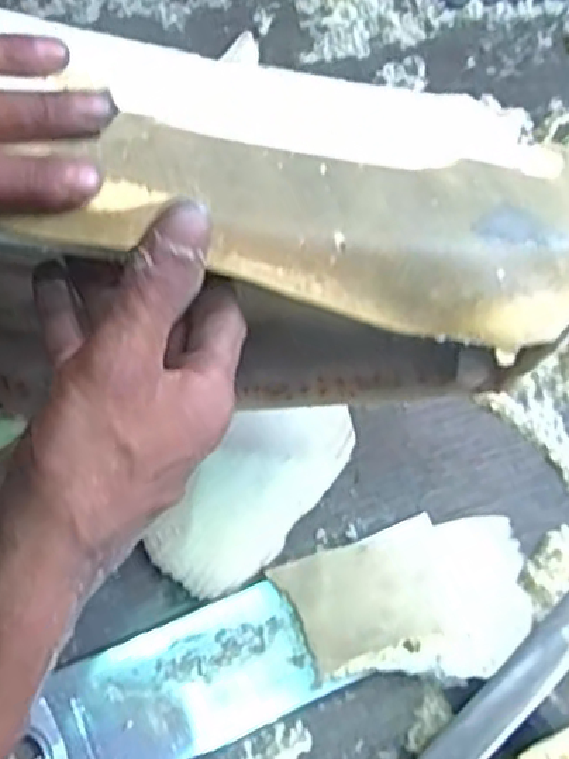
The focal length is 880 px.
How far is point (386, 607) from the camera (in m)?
0.531
